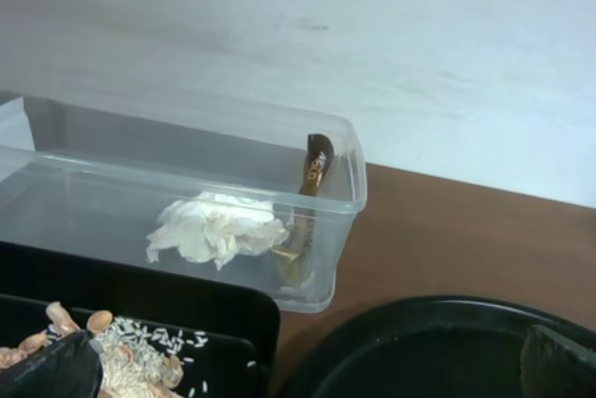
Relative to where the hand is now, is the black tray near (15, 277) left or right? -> Left
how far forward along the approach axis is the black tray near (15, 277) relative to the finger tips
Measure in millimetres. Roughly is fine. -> 170 millimetres
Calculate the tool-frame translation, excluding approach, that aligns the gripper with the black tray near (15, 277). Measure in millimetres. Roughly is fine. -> Left: 206 millimetres, down: 106 millimetres
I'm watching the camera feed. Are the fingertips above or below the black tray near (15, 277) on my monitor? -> Below
